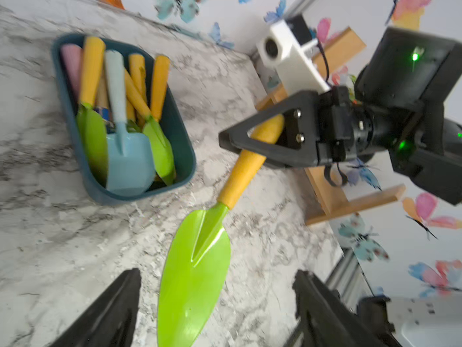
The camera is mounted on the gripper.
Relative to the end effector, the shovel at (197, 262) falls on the left.
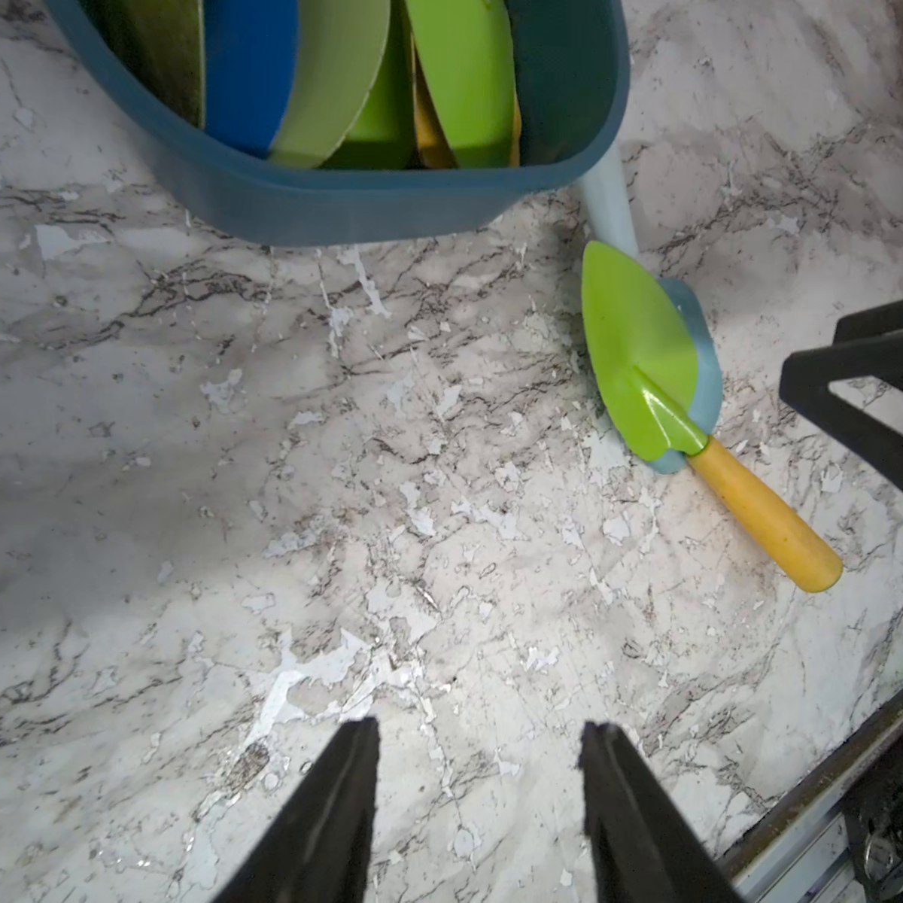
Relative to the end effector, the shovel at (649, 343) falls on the right.
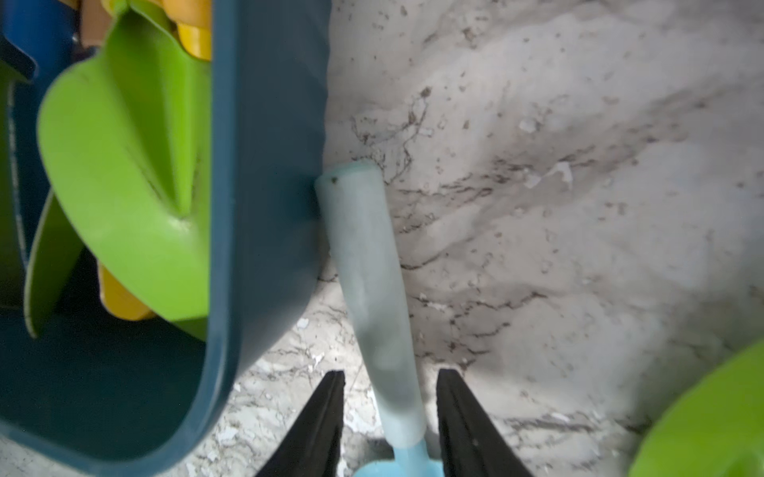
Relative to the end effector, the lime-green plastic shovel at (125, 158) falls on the left.
